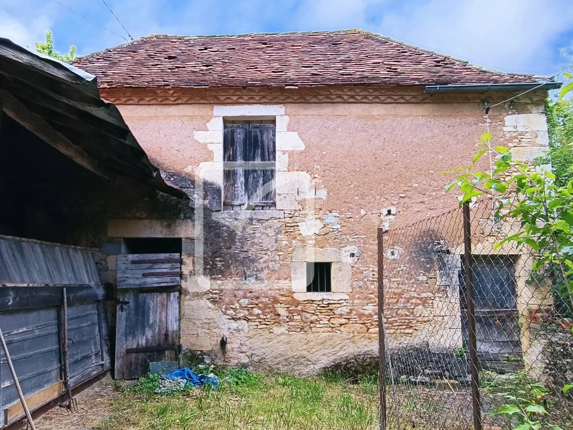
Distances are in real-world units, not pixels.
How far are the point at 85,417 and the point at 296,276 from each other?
324cm

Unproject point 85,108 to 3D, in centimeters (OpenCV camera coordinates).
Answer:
(-158, -83, 350)

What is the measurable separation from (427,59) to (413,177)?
234 cm

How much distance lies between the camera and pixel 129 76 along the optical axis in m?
7.01

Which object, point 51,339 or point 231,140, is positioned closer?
point 51,339

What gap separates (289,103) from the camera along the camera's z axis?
6.92 m

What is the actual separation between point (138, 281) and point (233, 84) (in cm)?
315

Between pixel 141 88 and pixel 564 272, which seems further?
pixel 141 88

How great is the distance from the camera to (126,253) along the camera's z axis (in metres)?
6.53

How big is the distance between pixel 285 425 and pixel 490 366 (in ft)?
12.0

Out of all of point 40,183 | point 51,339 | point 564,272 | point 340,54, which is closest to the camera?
point 564,272

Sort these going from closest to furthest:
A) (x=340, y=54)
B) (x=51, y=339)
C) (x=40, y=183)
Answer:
(x=51, y=339)
(x=40, y=183)
(x=340, y=54)

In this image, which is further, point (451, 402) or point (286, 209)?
point (286, 209)

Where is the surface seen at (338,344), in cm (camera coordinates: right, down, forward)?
(72, 183, 648)

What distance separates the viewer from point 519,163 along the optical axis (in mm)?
2191

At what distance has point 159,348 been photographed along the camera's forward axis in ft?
20.3

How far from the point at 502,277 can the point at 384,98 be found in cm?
310

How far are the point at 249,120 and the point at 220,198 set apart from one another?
1326 millimetres

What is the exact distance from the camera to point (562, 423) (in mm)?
3598

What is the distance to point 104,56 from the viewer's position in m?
7.94

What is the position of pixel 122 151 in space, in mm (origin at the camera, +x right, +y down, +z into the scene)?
(-1682, -645, 4582)

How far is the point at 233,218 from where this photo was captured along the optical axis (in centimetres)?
665

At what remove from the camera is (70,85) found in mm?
2996
